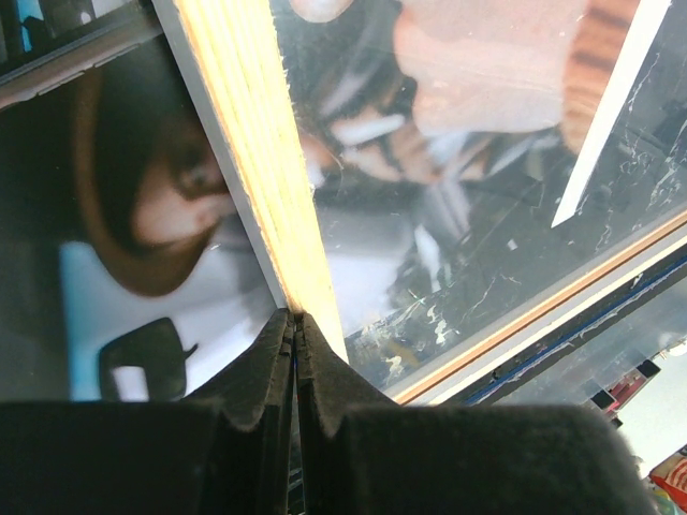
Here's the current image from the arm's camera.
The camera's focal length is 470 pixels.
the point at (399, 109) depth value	14 cm
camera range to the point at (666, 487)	213 cm
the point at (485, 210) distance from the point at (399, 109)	8 cm
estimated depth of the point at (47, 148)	9 cm
